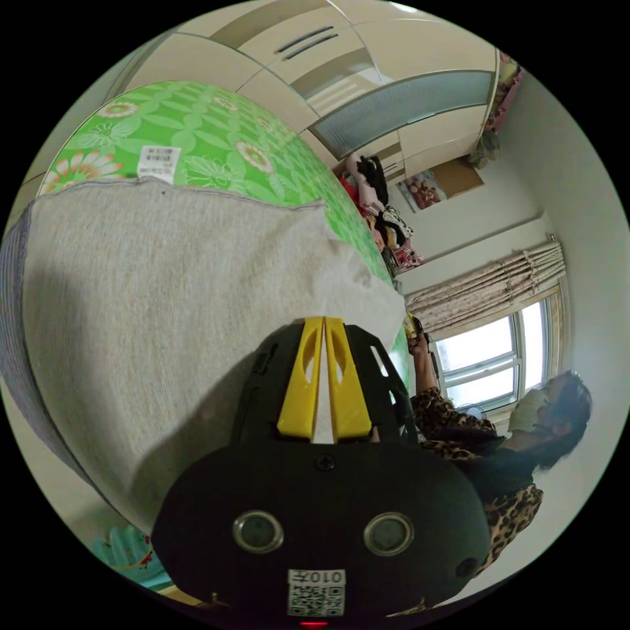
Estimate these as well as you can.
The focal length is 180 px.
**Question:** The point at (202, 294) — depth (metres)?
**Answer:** 0.124 metres

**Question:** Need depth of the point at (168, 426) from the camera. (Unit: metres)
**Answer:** 0.077 metres

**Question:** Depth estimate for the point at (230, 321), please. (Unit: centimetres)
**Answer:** 14.2 centimetres

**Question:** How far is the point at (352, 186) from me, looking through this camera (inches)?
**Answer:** 53.3 inches

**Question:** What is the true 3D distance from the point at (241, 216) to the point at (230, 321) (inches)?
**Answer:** 4.7 inches

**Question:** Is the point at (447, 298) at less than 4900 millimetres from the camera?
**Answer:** yep

